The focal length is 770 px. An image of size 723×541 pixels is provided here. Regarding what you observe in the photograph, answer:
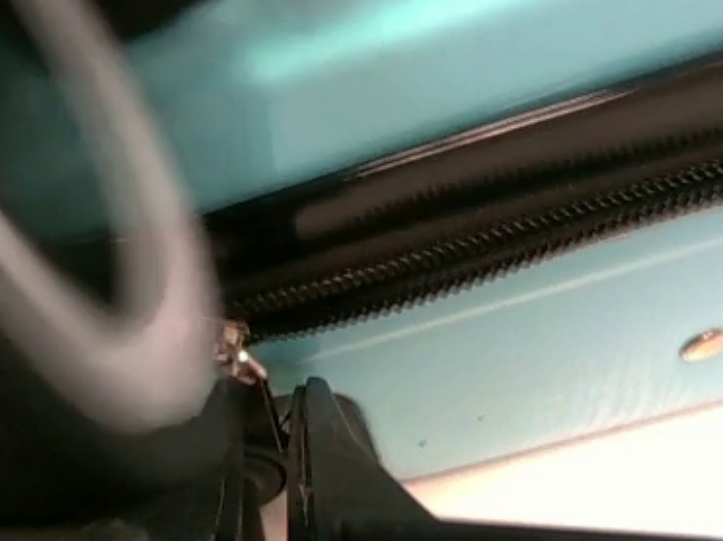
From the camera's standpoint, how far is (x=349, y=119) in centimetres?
11.6

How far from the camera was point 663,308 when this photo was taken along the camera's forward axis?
0.579ft

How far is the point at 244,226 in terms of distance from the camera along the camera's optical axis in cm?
12.4

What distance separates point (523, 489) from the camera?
0.714 ft

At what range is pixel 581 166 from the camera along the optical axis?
12.9cm

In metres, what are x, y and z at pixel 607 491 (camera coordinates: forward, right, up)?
(0.214, 0.065, -0.060)

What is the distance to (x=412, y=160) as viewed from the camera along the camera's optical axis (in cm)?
12.3

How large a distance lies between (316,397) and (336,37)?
6.3 centimetres

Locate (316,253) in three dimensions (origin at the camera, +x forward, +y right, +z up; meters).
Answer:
(0.128, -0.008, 0.003)

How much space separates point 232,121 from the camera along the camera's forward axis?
0.111 metres

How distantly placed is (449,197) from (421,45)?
1.05 inches

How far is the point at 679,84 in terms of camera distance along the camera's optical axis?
0.125 metres

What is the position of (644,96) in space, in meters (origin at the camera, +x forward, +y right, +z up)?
(0.125, 0.043, 0.027)

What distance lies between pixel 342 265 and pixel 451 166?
0.024 meters

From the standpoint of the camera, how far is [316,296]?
0.434 ft
